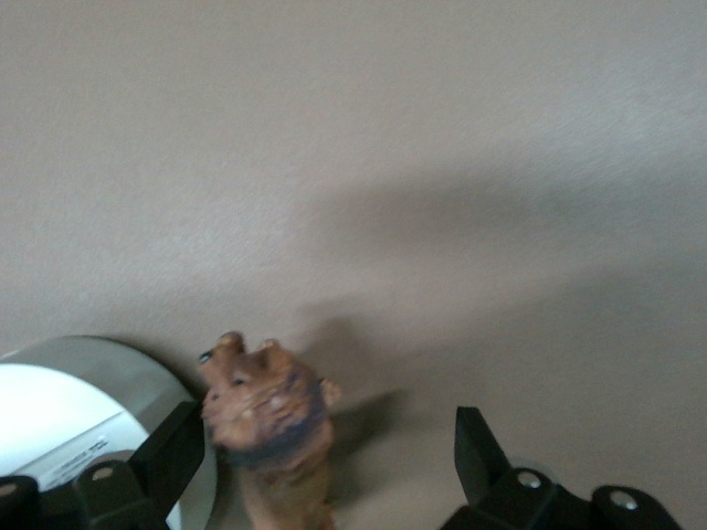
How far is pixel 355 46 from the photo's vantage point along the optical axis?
0.169 meters

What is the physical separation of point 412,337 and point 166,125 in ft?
0.438

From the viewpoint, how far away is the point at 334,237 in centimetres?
17.6

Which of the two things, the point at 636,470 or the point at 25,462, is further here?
the point at 636,470

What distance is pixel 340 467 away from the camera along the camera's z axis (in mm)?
185

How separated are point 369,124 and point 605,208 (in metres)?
0.101

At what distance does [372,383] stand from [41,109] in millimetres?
178

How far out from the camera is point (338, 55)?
0.170m

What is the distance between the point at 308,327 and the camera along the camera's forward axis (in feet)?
0.589

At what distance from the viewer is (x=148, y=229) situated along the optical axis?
0.584 feet

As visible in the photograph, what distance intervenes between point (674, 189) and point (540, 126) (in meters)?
0.060

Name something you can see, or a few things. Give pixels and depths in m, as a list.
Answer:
- white round plate [65, 413]: 0.152 m
- lion statue [268, 432]: 0.123 m

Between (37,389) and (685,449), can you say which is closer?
(37,389)

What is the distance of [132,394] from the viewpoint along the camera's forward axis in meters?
0.159

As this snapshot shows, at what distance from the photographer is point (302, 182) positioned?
17.5 cm

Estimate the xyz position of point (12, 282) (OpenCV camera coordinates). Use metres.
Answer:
(-0.147, 0.005, 0.182)

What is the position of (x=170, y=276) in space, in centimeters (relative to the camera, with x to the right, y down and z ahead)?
(-7.8, 0.3, 18.0)
